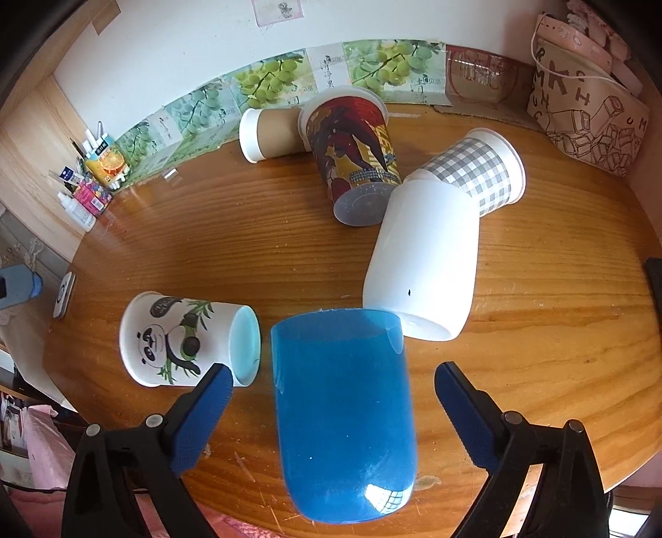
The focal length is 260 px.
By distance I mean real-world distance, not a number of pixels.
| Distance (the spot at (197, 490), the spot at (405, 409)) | 0.179 m. |
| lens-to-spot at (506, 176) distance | 0.141 m. |
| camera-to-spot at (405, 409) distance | 0.100 m. |
